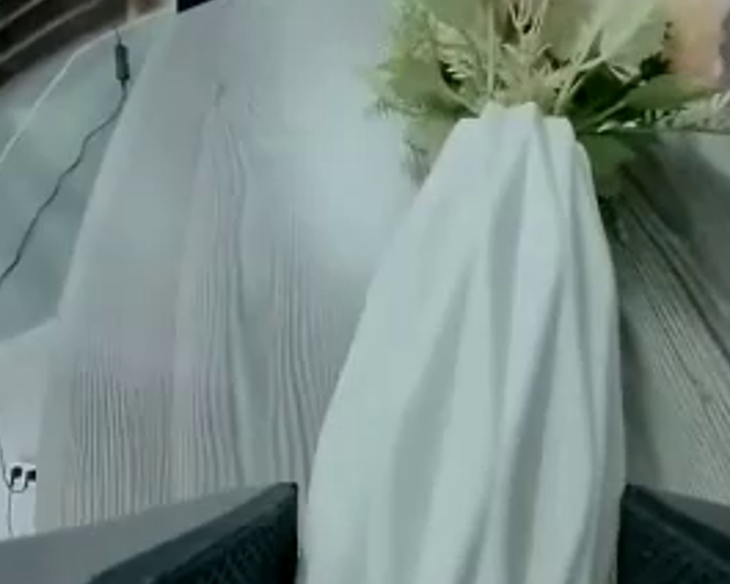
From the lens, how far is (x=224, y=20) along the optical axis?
1.234 ft

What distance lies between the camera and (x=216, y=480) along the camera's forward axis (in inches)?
6.87

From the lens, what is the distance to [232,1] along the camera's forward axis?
1.303 feet

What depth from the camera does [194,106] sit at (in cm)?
30.7

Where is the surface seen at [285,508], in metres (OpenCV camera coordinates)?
(-0.018, 0.045, 0.084)

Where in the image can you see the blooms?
(566, 15)

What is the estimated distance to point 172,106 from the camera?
0.318 meters

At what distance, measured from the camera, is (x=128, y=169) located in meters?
0.294

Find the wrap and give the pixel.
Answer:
(466, 431)

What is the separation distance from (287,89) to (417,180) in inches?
5.34

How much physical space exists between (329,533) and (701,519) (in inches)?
3.04

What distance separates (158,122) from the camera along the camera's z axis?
12.27 inches

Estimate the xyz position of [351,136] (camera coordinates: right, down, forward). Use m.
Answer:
(-0.010, -0.093, 0.245)

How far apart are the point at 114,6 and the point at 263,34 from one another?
2.461m

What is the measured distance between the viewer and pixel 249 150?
26.3cm
